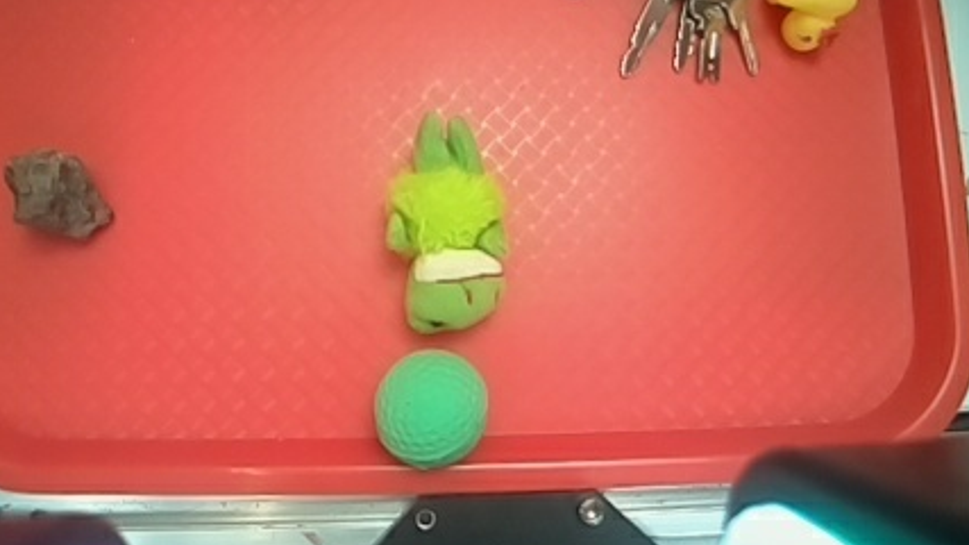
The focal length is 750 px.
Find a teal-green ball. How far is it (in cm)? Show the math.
Position in the image: (432, 405)
Edges: (431, 350), (431, 468)
Size in pixels = 468 - 350 = 118 px
Physical size: about 4.0 cm
Depth = focal length * physical size / size in pixels = 750 * 4.0 / 118 = 25.4 cm
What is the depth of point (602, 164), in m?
0.292
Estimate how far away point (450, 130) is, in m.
0.264
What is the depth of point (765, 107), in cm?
29.5
